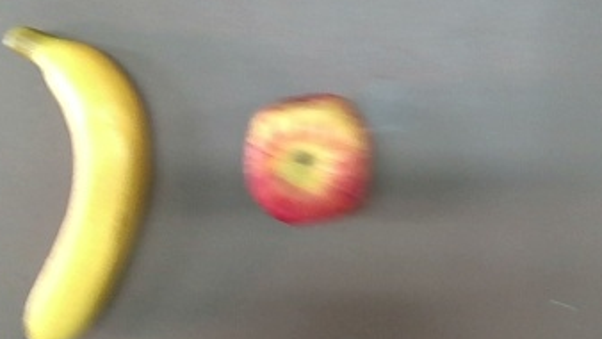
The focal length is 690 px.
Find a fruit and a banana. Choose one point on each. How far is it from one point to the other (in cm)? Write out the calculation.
Fruit: at (305, 143), depth ≈ 35.1 cm
Banana: at (100, 102), depth ≈ 38.2 cm
Gap across the image ≈ 11.8 cm
Depth gap = 38.2 - 35.1 = 3.1 cm
Distance = sqrt(gap across the image^2 + depth gap^2) = sqrt(11.8^2 + 3.1^2) = 12.2 cm
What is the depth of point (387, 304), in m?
0.42
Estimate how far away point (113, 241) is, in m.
0.40
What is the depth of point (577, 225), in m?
0.41
